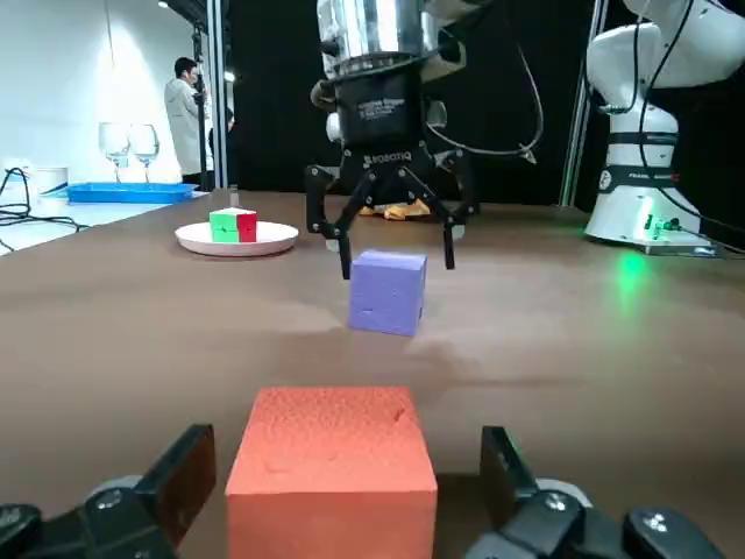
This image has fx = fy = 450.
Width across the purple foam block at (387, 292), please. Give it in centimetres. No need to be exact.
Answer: 6cm
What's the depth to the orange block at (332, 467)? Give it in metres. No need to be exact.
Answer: 0.14m
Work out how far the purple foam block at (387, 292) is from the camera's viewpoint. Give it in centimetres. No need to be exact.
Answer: 39cm
